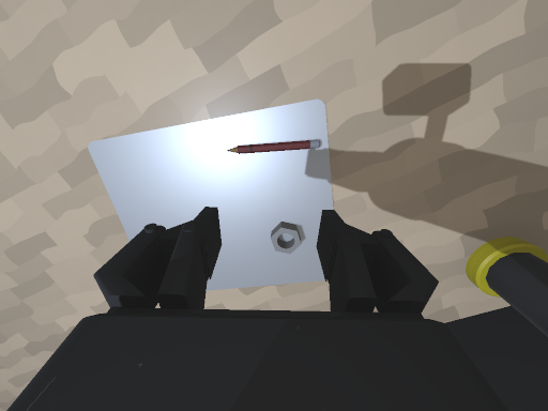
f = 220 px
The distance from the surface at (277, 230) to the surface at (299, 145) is 11.7 cm.
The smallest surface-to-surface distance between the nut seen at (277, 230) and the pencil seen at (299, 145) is 10.1 cm.
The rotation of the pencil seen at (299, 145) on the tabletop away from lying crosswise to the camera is 4 deg.
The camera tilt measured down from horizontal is 69 deg.
